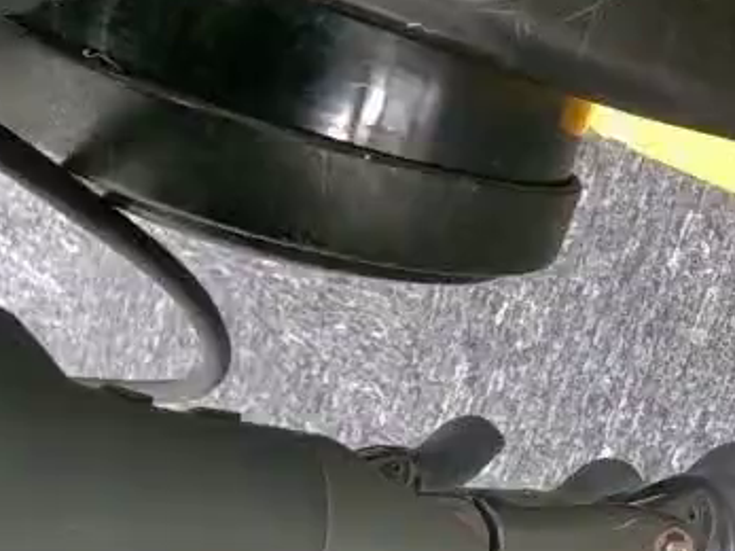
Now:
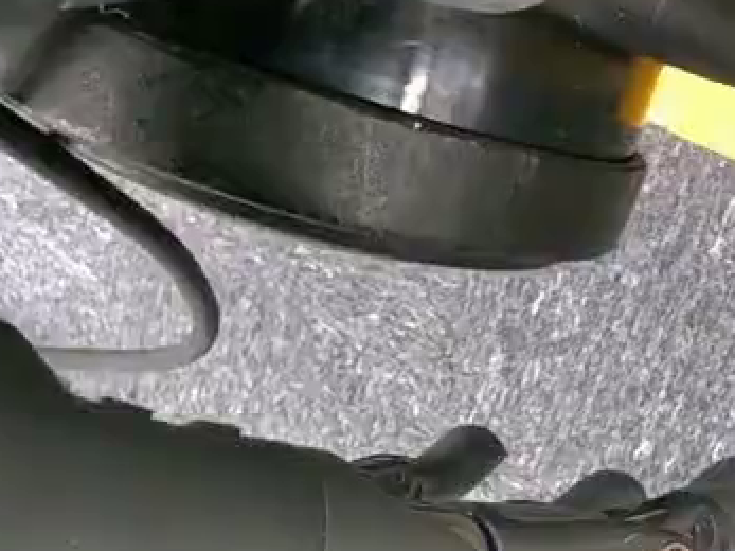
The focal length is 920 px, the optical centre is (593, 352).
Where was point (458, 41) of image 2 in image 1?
[403, 83]
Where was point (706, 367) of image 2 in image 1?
[666, 376]
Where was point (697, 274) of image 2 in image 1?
[657, 285]
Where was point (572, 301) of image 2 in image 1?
[535, 312]
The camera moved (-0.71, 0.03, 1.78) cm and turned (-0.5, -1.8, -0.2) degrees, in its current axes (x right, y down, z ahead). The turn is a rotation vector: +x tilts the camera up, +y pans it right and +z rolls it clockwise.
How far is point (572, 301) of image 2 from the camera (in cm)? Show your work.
In image 1: (535, 312)
Lens distortion: small
With the camera's turn undone = (535, 312) rotated by (0.5, 1.8, 0.2) degrees = (564, 304)
Shift in x = 564 - 572 = -8 px, too small to triangulate
Depth: about 75.5 cm
